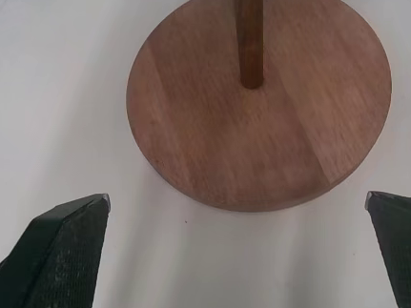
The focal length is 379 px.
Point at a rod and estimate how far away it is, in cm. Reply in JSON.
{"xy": [246, 8], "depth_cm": 14.7}
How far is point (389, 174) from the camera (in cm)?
18.1
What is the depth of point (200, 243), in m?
0.187
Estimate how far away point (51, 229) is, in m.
0.073
